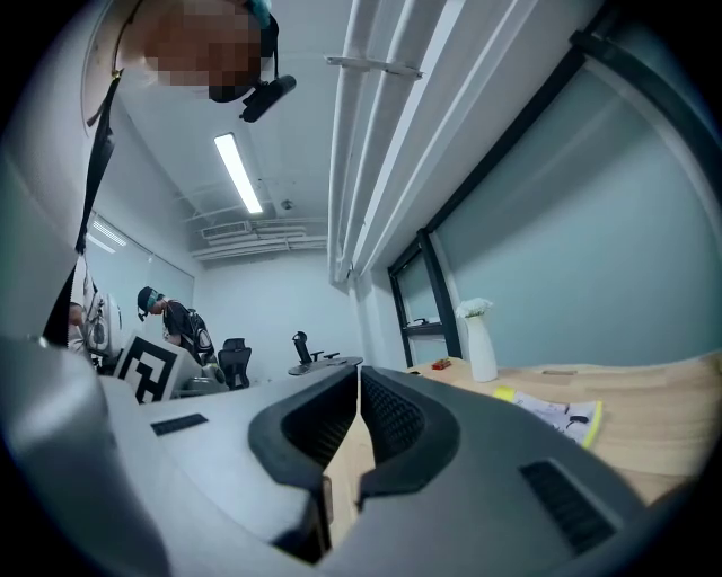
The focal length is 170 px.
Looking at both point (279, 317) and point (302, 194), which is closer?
point (302, 194)

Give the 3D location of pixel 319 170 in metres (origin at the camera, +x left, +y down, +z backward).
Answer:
(0.604, -1.618, -2.102)

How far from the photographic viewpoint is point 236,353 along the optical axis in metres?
1.833

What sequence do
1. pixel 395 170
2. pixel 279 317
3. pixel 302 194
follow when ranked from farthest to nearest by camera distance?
1. pixel 279 317
2. pixel 302 194
3. pixel 395 170

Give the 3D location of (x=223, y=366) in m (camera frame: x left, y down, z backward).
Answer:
(1.728, 1.019, -1.657)

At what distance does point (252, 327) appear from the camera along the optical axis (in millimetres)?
2556

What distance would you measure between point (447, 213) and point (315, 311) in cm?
246.8

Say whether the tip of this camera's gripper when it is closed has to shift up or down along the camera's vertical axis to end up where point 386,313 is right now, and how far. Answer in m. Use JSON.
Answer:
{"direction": "down", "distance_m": 0.301}

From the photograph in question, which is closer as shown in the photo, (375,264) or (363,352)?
(375,264)

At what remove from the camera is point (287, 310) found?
2.782 m

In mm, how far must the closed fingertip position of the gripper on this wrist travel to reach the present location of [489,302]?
601

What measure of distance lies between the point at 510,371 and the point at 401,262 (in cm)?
157.8

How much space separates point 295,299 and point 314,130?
2.526m

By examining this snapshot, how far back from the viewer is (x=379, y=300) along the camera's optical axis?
2.121 meters

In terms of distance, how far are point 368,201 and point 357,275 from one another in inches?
66.42

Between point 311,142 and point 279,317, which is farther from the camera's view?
point 279,317

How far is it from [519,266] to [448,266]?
58.2cm

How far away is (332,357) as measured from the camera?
88.48 inches

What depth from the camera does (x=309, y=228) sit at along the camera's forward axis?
3.005 m

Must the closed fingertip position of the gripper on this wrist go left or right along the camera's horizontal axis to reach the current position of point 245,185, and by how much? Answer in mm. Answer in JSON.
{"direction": "left", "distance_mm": 1343}

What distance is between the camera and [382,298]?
2.137 m

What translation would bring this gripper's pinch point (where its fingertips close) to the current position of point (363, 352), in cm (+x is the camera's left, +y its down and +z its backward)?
(-2.4, 95.4, -235.1)

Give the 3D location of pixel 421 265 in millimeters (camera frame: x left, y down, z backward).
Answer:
(-573, -195, -1608)

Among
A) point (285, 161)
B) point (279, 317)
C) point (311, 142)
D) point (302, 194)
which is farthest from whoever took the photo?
point (279, 317)

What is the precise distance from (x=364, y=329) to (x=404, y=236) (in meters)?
1.585

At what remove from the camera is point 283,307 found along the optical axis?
2.789 m

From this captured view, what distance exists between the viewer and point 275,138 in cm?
150.6
